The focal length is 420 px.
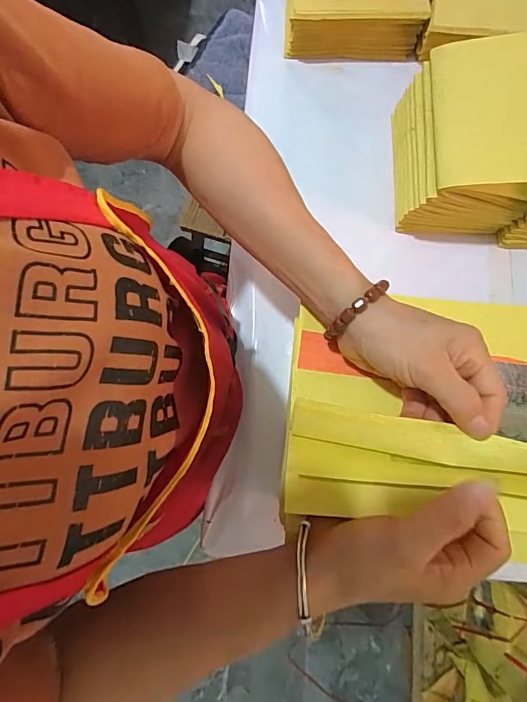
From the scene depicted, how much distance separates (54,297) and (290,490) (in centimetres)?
18.2

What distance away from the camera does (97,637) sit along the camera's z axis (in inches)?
11.70

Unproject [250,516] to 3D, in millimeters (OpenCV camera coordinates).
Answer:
(-11, 156, 449)

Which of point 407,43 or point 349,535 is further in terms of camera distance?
point 407,43

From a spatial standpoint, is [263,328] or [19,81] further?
[263,328]

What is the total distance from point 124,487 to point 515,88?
1.526 feet

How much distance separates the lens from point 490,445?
253mm

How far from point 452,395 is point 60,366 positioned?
0.200m

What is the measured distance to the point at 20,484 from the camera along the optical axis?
17.6 cm

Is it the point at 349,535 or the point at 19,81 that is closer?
the point at 19,81

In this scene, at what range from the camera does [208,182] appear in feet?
0.946

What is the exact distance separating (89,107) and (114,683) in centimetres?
33.0

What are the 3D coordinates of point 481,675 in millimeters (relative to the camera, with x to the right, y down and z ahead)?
(425, 606, 901)

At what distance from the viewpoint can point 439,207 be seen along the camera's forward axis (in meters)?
0.407

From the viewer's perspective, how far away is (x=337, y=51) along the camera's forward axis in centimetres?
49.3

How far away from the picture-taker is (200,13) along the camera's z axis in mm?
1576

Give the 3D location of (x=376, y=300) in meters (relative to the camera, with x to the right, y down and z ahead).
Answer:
(0.071, -0.035, 0.257)

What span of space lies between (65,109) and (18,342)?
0.404 ft

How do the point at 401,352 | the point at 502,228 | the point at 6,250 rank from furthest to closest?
the point at 502,228, the point at 401,352, the point at 6,250

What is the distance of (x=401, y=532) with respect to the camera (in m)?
0.241

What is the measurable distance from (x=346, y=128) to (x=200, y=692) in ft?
4.628

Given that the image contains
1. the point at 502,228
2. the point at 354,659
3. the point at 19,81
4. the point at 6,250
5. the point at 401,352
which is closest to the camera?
the point at 6,250

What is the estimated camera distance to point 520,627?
0.853 m
